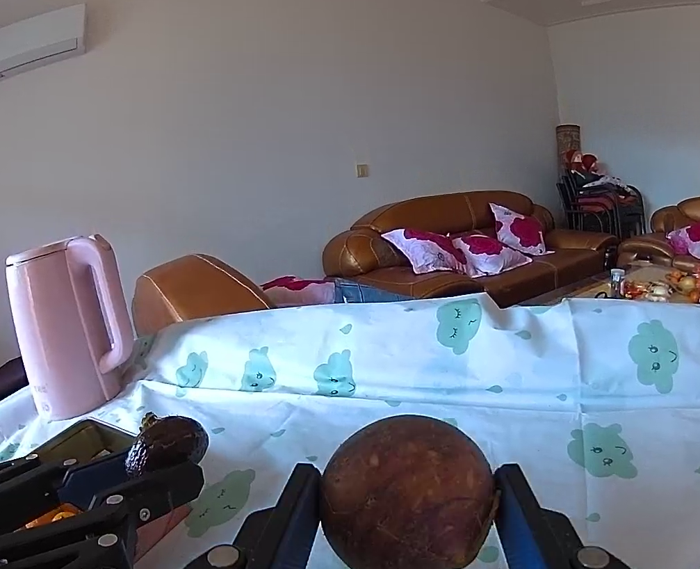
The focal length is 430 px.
Operator: Work out how far the spot at pixel x=582, y=170 is from the camera's viewpoint.
Robot: roughly 11 ft
Operator: What's the depth of the spot at pixel x=523, y=266 in this frame?
Robot: roughly 8 ft
Operator: Find the round brown fruit and give the pixel.
Robot: x=408, y=500
